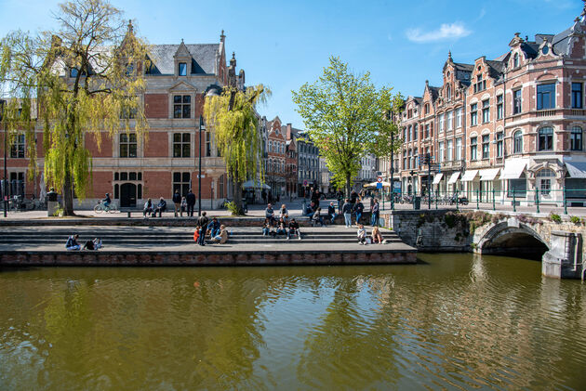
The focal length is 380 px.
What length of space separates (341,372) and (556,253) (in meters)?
11.8

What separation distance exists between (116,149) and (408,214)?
74.5 ft

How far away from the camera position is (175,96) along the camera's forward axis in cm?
2980

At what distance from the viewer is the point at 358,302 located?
10.9m

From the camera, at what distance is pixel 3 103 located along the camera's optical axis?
22094mm

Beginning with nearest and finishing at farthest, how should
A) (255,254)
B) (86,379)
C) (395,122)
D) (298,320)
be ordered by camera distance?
1. (86,379)
2. (298,320)
3. (255,254)
4. (395,122)

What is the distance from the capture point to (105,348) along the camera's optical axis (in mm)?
7695

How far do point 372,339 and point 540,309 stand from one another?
5579mm

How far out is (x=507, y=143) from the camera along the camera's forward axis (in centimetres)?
3198

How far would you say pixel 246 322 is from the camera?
919cm

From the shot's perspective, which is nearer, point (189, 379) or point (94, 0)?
point (189, 379)

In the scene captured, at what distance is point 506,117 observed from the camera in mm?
31812

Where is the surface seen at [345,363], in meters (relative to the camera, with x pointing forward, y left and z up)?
(7.26, -1.00, -3.20)

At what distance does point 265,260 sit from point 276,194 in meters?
45.7

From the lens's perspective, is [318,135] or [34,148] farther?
[318,135]

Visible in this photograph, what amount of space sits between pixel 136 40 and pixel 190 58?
8.80 metres

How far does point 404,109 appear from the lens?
51125mm

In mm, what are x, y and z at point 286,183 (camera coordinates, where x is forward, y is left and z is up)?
(67250, 1066, 2132)

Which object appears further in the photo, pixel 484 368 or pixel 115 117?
pixel 115 117

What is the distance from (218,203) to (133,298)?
1944 centimetres

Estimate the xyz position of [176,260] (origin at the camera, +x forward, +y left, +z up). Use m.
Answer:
(15.23, 4.66, -2.60)

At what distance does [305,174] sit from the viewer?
249 feet

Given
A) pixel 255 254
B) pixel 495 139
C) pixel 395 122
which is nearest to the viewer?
pixel 255 254
